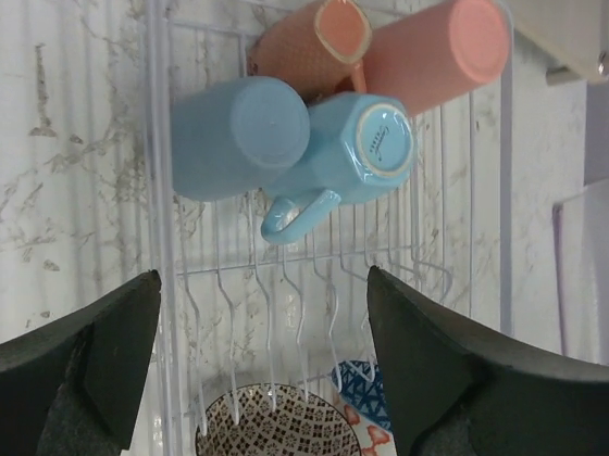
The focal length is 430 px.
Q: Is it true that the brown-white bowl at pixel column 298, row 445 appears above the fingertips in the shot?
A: No.
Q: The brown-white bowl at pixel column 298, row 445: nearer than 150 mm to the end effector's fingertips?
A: No.
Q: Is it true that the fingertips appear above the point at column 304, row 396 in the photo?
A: Yes.
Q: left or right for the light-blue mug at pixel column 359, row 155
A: Right.
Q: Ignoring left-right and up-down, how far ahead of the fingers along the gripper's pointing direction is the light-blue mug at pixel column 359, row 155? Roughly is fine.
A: 116 mm.
